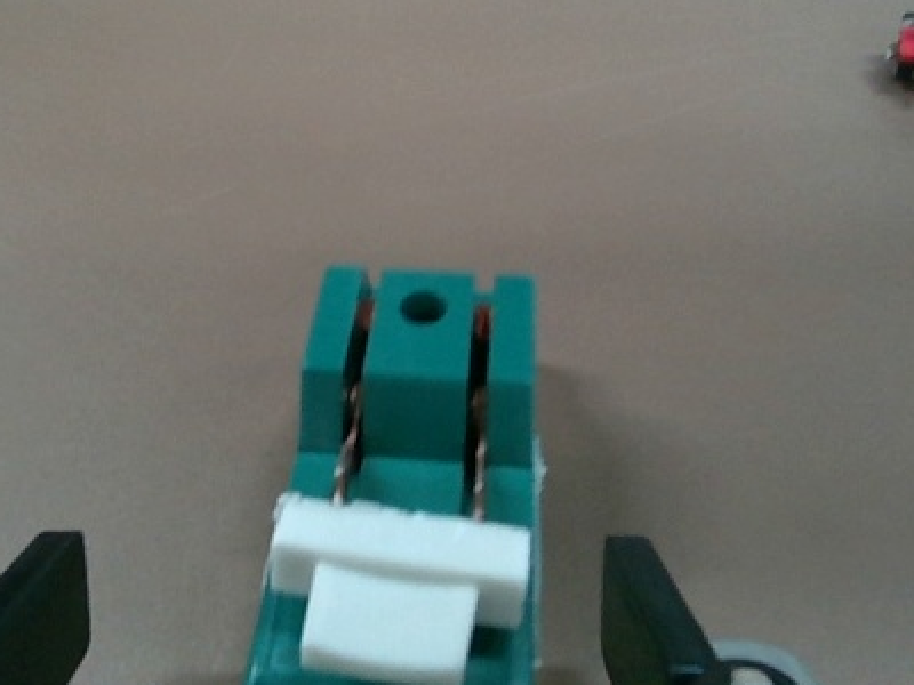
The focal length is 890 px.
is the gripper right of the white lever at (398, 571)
Nope.

